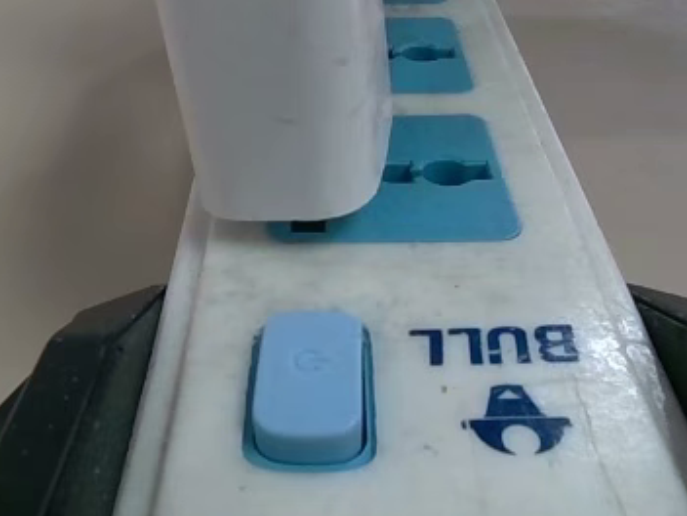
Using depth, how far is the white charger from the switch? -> I'd say 39 millimetres.
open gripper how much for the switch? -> Around 12 millimetres, I'd say.
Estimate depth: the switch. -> About 75 millimetres from the camera.
